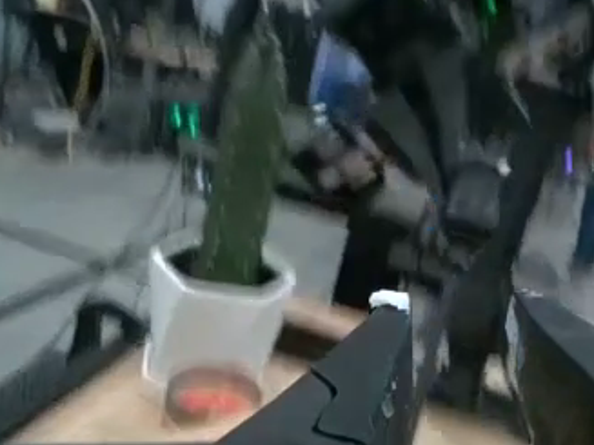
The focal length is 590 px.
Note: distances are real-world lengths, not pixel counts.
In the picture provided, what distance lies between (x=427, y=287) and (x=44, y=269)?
2.217m

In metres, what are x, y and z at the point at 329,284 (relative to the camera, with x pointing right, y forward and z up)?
(0.066, 1.120, -0.116)

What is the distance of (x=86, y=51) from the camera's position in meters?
4.676

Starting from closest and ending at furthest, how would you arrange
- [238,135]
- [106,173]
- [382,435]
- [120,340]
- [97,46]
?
[382,435], [238,135], [120,340], [106,173], [97,46]

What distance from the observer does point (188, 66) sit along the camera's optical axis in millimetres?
4808

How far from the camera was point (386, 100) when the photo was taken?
30.2 cm

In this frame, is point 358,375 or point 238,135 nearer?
point 358,375

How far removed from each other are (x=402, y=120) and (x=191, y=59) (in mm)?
4735

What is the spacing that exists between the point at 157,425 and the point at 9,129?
4297 mm

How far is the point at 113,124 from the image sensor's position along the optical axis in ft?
15.818

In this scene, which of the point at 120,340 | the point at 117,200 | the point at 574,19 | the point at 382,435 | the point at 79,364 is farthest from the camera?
the point at 117,200

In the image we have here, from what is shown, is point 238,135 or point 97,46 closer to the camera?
point 238,135

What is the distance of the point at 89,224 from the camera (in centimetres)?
337.6

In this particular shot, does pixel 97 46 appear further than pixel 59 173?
Yes

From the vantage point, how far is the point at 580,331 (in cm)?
8.0

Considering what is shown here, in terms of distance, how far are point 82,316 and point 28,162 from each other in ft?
12.268

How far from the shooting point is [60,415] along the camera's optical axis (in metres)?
0.571

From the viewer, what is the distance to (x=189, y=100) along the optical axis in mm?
4885

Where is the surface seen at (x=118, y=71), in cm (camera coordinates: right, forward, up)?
(-132.4, 476.1, 115.4)

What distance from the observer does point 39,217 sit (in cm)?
334.0

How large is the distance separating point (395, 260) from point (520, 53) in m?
0.788

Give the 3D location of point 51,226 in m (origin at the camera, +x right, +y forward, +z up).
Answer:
(-1.219, 3.246, -0.016)

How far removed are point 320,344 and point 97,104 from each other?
4.364m
